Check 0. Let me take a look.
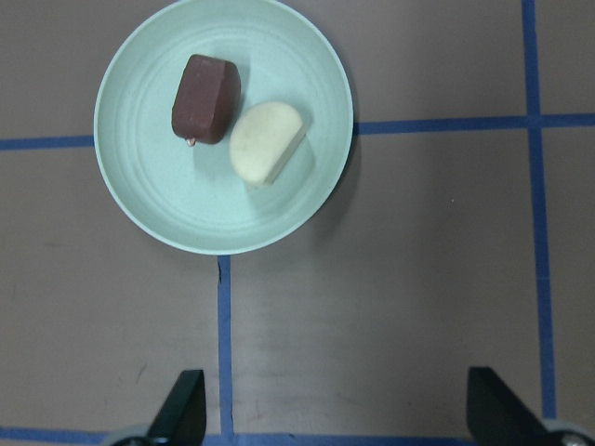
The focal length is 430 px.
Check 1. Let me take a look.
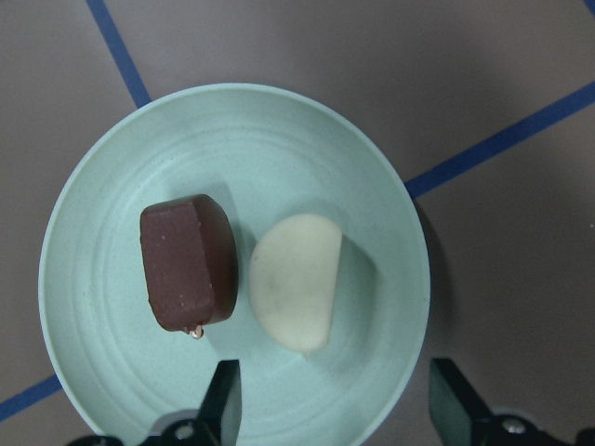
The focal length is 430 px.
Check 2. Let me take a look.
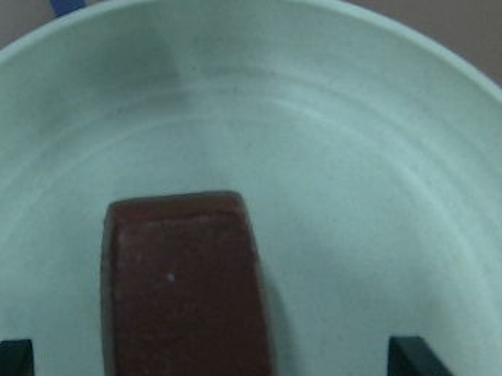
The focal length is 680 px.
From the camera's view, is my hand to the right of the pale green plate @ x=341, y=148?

no

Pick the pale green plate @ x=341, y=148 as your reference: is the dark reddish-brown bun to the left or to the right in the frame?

left

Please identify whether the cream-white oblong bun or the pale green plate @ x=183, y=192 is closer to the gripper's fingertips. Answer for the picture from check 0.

the cream-white oblong bun

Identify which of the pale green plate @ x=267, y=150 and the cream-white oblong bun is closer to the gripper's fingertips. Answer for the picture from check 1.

the cream-white oblong bun

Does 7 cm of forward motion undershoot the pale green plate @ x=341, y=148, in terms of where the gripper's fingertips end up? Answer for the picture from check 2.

no

